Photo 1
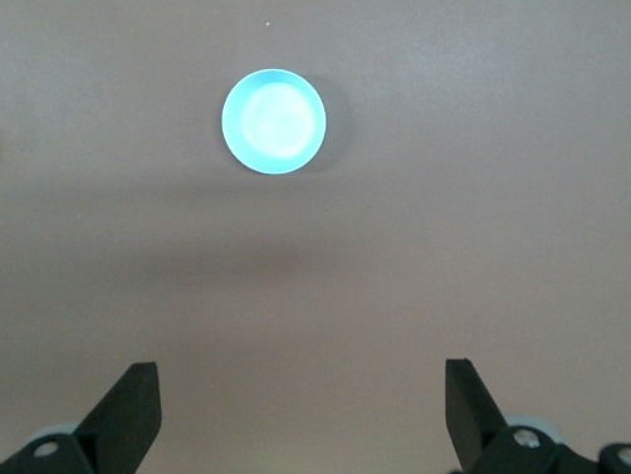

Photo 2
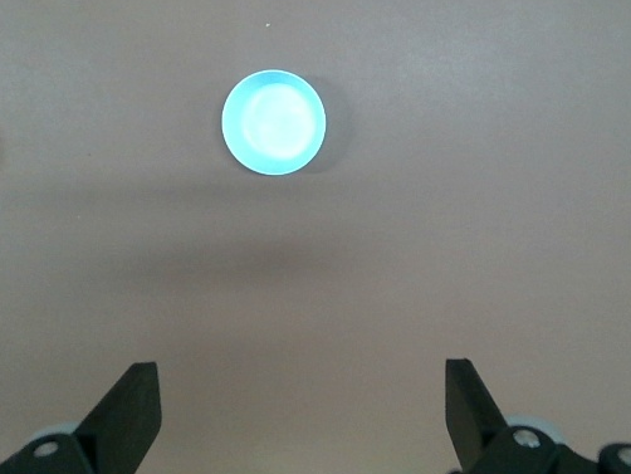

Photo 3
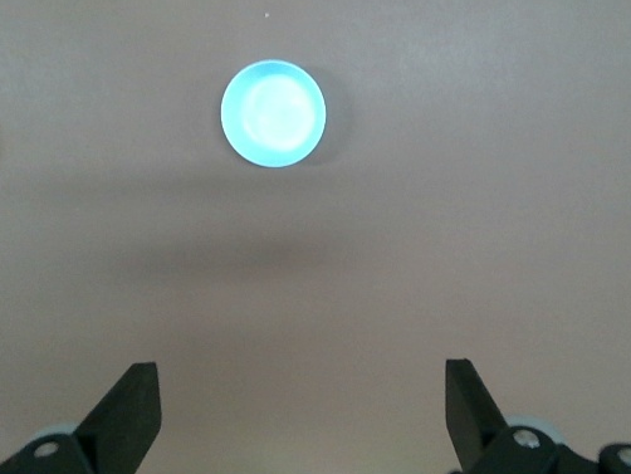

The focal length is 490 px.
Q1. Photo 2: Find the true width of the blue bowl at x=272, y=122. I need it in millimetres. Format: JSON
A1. {"result_mm": 122}

